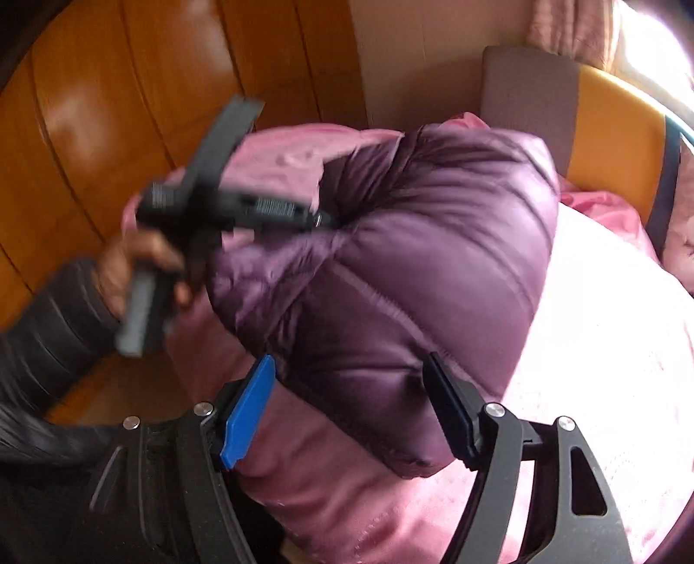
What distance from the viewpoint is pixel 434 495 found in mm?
116

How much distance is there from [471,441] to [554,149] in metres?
0.966

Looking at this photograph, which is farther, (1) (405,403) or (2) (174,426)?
(1) (405,403)

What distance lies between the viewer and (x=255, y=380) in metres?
0.088

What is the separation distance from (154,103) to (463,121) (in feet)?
3.700

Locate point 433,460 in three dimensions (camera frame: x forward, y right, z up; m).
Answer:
(0.093, 0.037, -0.073)

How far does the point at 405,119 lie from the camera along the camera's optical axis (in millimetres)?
1228

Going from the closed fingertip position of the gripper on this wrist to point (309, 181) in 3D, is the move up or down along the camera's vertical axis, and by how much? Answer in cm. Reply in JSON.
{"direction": "up", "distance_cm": 23.2}

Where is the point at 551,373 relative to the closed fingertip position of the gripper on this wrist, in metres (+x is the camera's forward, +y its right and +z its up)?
(0.027, 0.160, -0.029)

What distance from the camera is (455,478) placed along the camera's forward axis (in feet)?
0.400

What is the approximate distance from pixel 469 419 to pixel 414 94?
1504 mm

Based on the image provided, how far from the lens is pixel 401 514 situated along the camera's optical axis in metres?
0.110

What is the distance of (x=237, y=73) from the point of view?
76.1 cm

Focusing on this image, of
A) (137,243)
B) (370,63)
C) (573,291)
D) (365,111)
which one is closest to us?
(137,243)

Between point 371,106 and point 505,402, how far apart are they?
1.661 meters

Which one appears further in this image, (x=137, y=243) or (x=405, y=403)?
(x=137, y=243)

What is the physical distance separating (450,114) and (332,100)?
2.045ft

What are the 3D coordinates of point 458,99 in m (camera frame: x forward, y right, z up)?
(0.930, 0.522, 0.892)

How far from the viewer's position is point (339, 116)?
1.262 metres

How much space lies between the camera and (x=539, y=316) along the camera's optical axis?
0.632ft

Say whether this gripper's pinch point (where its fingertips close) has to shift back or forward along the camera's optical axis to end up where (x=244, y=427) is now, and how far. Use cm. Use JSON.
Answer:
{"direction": "back", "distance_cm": 5.7}

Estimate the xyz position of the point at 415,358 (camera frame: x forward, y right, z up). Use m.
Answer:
(0.111, 0.030, -0.030)

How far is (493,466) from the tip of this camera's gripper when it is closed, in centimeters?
9.1

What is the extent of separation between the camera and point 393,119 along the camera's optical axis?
1.283 meters

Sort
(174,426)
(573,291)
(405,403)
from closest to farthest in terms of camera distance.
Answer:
(174,426) → (405,403) → (573,291)

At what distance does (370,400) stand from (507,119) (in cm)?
100.0

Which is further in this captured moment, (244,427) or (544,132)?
(544,132)
